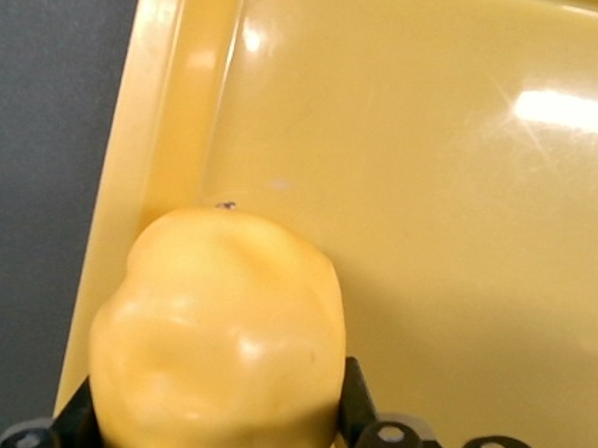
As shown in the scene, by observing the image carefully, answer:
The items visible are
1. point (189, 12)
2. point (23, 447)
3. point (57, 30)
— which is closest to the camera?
point (23, 447)

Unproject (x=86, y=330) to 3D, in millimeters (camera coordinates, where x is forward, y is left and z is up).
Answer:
(159, 62, -31)

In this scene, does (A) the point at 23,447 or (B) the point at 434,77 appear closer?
(A) the point at 23,447

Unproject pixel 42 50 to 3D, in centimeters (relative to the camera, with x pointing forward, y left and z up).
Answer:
(18.2, 8.8, 6.0)

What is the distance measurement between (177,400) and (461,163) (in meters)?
0.121

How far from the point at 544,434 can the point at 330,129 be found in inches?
5.03

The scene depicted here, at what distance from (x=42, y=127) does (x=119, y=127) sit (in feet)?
0.162

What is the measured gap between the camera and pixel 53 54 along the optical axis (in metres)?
0.182

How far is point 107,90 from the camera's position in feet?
0.601

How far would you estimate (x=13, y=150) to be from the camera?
0.606 ft

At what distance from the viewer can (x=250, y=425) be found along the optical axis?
0.386 feet

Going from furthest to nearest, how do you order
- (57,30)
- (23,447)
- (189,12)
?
(57,30)
(189,12)
(23,447)

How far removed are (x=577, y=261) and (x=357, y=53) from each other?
4.00 inches

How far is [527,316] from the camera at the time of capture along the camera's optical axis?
19.3 cm

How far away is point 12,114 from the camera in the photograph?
0.602ft

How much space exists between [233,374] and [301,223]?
0.254 ft

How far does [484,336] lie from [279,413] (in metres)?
0.099

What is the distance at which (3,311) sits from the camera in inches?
7.50

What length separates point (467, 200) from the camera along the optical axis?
0.188 meters

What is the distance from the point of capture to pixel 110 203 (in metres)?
0.156

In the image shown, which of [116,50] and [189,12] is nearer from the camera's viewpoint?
[189,12]

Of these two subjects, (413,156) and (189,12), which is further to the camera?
(413,156)

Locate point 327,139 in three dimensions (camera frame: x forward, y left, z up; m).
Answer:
(0.184, -0.009, 0.028)
